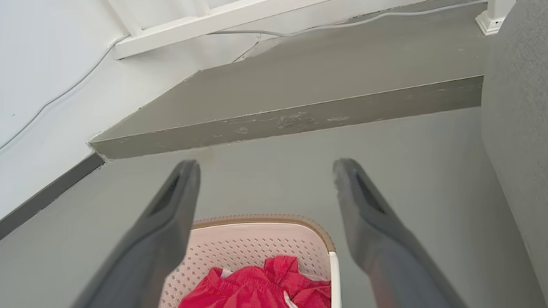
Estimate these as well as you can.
Seen from the camera, the surface at (390, 103) lies at a depth of 67 cm.
In the depth comparison of the surface at (357, 31) and the surface at (400, 123), the closer one is the surface at (400, 123).
Looking through the camera, the surface at (312, 103) is about 70 cm away.
Judging by eye, the surface at (425, 144) is 63 cm from the camera.
Going straight from the surface at (187, 296) to the surface at (390, 103) covers 50 cm.
The surface at (469, 90) lies at roughly 63 cm from the camera.
